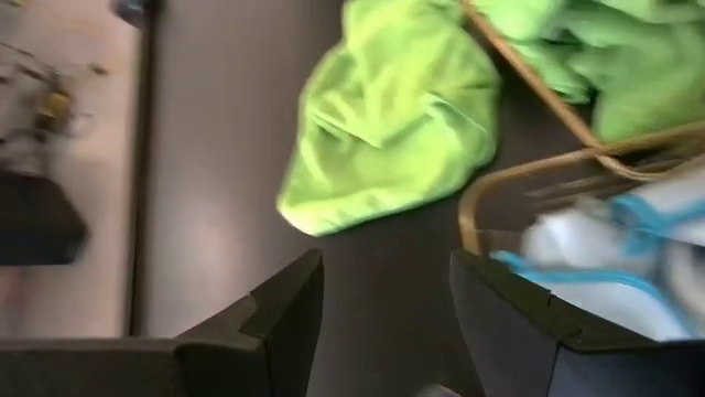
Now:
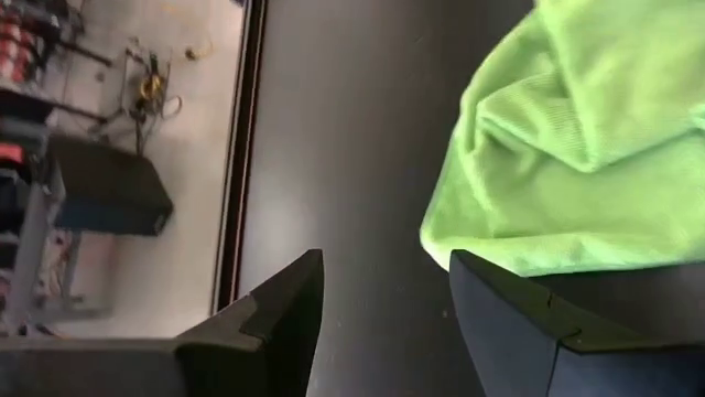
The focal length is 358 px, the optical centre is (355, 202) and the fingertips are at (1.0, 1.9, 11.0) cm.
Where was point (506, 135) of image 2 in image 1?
[331, 127]
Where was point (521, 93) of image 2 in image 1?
[336, 96]
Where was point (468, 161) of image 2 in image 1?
[307, 147]
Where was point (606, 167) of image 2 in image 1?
[386, 143]
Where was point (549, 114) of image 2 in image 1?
[353, 109]
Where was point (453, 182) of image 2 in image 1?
[302, 164]
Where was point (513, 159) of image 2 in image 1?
[338, 143]
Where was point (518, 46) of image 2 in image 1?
[337, 63]
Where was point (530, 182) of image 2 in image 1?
[350, 159]
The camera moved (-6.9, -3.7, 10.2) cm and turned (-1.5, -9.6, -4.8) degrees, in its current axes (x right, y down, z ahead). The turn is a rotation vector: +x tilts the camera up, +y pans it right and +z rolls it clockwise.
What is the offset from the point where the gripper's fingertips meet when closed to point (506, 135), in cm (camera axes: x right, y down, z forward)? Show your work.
In image 1: (331, 127)
Lens distortion: small
Without the rotation = (331, 127) rotated by (1.5, 9.6, 4.8) degrees = (398, 118)
Shift in x = 398 − 506 = -108 px
Pixels from centre = 398 − 355 = 43 px
Depth = (focal length × move right − pixels from centre × move ahead) ÷ shift = (358 × (-6.9) − 43 × 10.2) ÷ (-108) = (-2470.2 − 438.6) ÷ (-108) = -2908.8 ÷ (-108) = 26.9 cm
Right of the camera = (x − centre x) × depth ÷ focal length = (506 − 355) × 26.9 ÷ 358 = 11.3 cm
Down from the camera = (y − centre y) × depth ÷ focal length = (135 − 202) × 26.9 ÷ 358 = -5.0 cm
Offset = (right, down, depth) − fingertips = (11.3, -5.0, 26.9) − (1.0, 1.9, 11.0) = (10.3, -6.9, 15.9) cm
Between the fingers? no
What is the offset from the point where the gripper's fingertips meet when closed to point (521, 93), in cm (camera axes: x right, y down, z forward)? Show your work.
In image 1: (336, 96)
Lens distortion: small
Without the rotation = (336, 96) rotated by (1.5, 9.6, 4.8) degrees = (406, 86)
Shift in x = 406 − 521 = -115 px
Pixels from centre = 406 − 355 = 51 px
Depth = (focal length × move right − pixels from centre × move ahead) ÷ shift = (358 × (-6.9) − 51 × 10.2) ÷ (-115) = (-2470.2 − 520.2) ÷ (-115) = -2990.4 ÷ (-115) = 26.0 cm
Right of the camera ≈ 12.2 cm
Down from the camera ≈ -8.0 cm
Offset = (right, down, depth) − fingertips = (12.2, -8.0, 26.0) − (1.0, 1.9, 11.0) = (11.2, -9.9, 15.0) cm
Between the fingers? no
